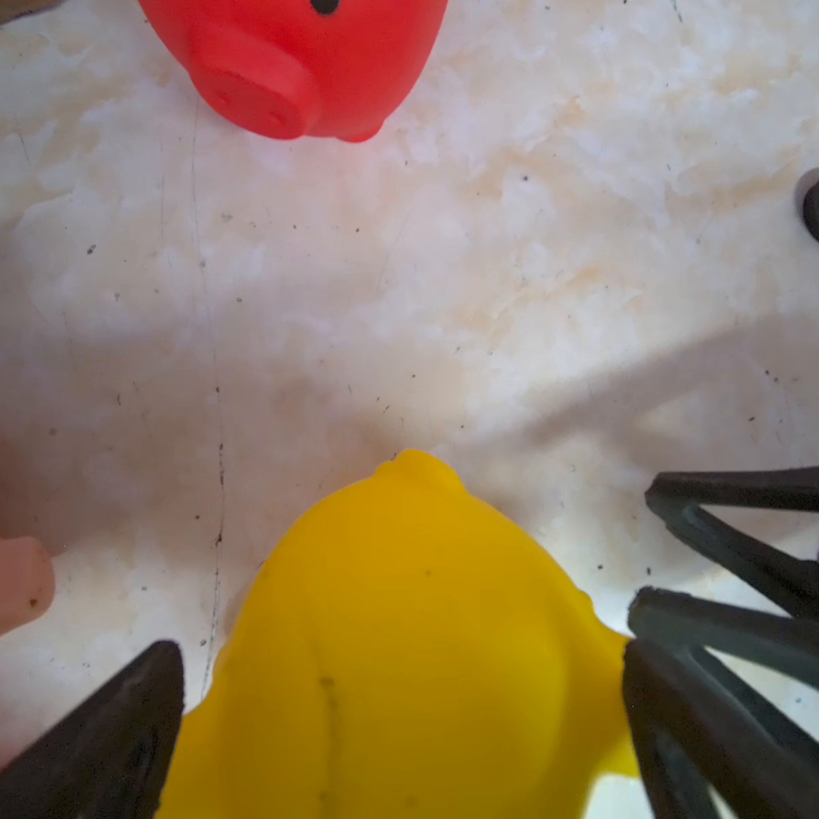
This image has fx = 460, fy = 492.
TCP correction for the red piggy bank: Left by 2.9 centimeters, up by 11.0 centimeters
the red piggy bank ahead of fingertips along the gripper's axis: 9.7 centimeters
